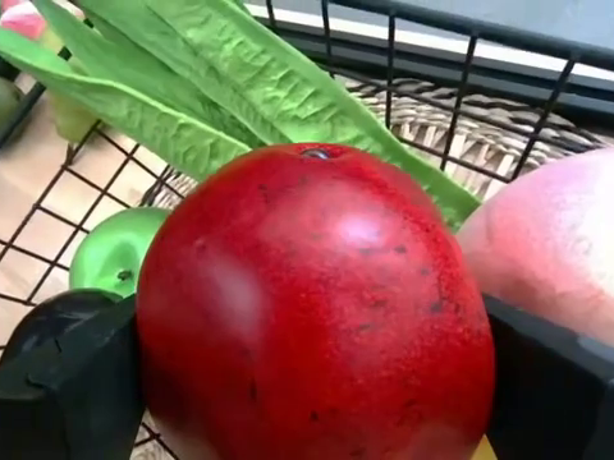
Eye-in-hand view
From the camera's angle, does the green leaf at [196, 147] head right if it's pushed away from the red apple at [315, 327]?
no
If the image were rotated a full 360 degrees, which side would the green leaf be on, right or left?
left
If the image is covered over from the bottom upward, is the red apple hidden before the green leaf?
yes
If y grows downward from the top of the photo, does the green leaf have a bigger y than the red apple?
no
